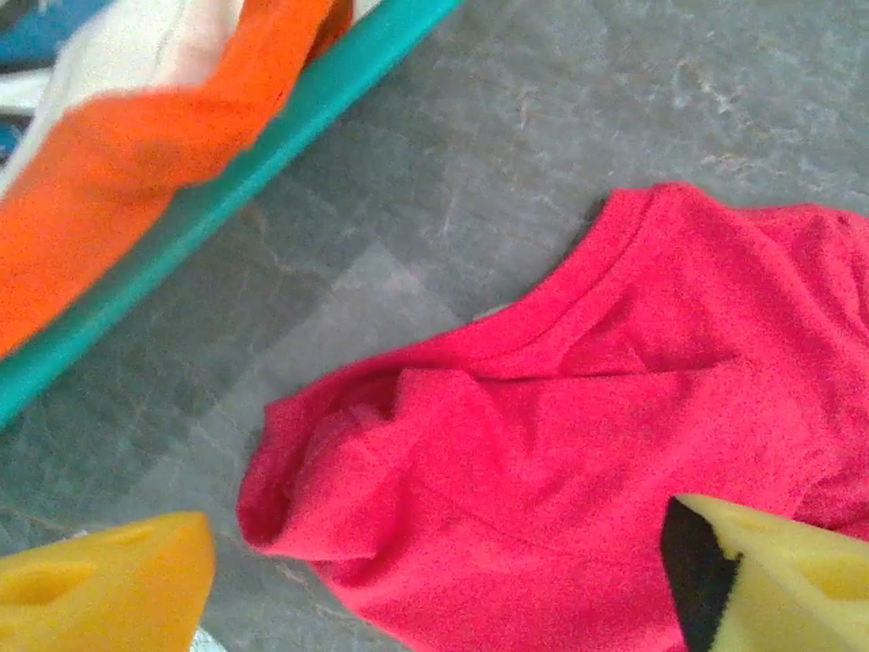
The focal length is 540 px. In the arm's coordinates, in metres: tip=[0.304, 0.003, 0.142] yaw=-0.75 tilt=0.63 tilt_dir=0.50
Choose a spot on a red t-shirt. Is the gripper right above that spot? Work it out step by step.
Red t-shirt: at (475, 481)
Spot straight below the gripper: (377, 465)
Error right in the image ≈ 0.041 m
Error up in the image ≈ -0.009 m
Image right, in the arm's axes = (cos(yaw), sin(yaw)) = (cos(-0.75), sin(-0.75)) = (0.732, -0.682)
Image up, in the arm's axes = (-sin(yaw), cos(yaw)) = (0.682, 0.732)
Move = error right × image right + error up × image up = 0.041 × (0.732, -0.682) + (-0.009) × (0.682, 0.732) = (0.024, -0.035) m
Goal = tip + move = (0.304, 0.003) + (0.024, -0.035) = (0.328, -0.032) m
Distance to move = √(0.024² + (-0.035)²) = 0.042 m
Lined up (within 0.02 m)? 0.042 ≥ 0.02, so no
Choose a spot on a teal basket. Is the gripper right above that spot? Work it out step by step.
Teal basket: at (333, 82)
Spot straight below the gripper: (377, 465)
Error right in the image ≈ -0.018 m
Error up in the image ≈ 0.098 m
Image right, in the arm's axes = (cos(yaw), sin(yaw)) = (cos(-0.75), sin(-0.75)) = (0.732, -0.682)
Image up, in the arm's axes = (-sin(yaw), cos(yaw)) = (0.682, 0.732)
Move = error right × image right + error up × image up = -0.018 × (0.732, -0.682) + 0.098 × (0.682, 0.732) = (0.054, 0.084) m
Goal = tip + move = (0.304, 0.003) + (0.054, 0.084) = (0.358, 0.087) m
Distance to move = √(0.054² + 0.084²) = 0.100 m
Lined up (within 0.02 m)? 0.100 ≥ 0.02, so no
